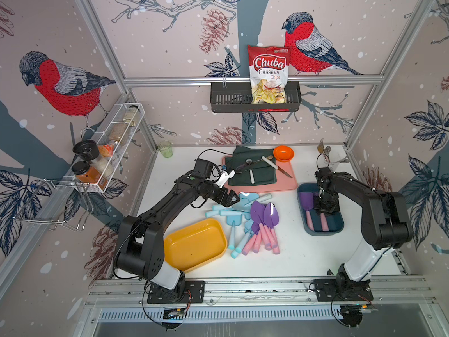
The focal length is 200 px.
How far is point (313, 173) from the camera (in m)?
1.10
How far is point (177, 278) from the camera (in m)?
0.64
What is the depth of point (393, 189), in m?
0.93
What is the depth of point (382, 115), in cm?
98.5
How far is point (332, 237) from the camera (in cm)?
87.1
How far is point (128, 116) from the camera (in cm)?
86.1
